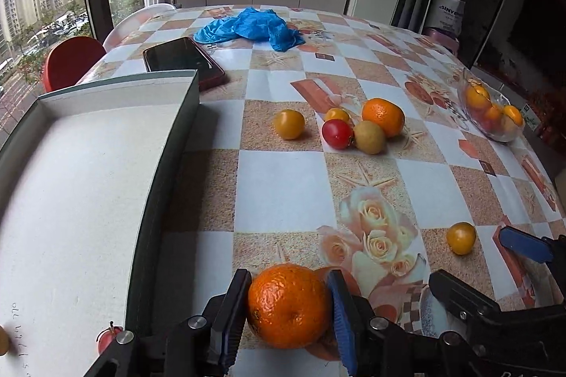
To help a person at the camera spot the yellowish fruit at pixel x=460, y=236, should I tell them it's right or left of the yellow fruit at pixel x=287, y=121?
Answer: right
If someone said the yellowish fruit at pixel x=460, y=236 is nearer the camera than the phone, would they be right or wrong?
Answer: right
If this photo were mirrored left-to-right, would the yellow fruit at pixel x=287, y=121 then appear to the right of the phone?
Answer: no
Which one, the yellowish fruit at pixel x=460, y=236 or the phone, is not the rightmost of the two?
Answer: the phone
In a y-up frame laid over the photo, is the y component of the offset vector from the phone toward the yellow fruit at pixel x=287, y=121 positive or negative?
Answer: negative
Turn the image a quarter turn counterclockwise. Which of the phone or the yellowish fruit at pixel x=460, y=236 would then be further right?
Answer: the yellowish fruit
